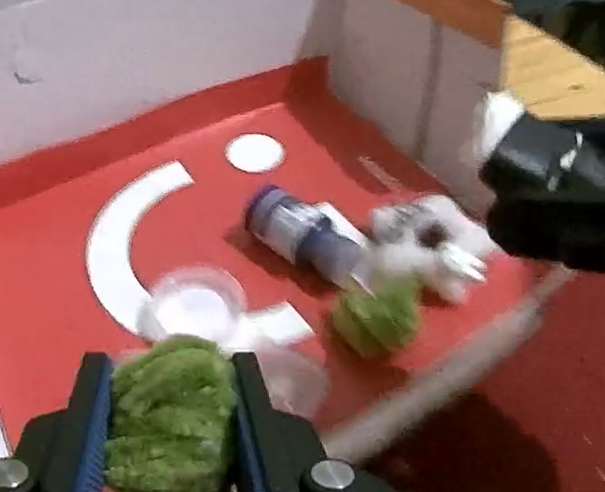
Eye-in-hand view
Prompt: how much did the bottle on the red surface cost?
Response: Can't tell the bottle's price from a photo.

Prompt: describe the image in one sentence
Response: A gripper holds a fuzzy green object over a red surface with white markings, where a bottle, clear plastic cups, a second green fuzzy item and a white fluffy object are lying, with a black device at the right.

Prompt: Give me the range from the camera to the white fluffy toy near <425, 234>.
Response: 0.252 m.

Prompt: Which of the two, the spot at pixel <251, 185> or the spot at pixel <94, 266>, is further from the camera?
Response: The spot at pixel <251, 185>.

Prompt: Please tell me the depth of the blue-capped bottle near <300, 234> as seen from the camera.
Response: 0.239 m.

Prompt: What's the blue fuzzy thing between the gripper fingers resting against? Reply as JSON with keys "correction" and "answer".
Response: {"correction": "the fuzzy thing between the fingers is green, not blue", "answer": "the two gripper fingers, one on each side"}

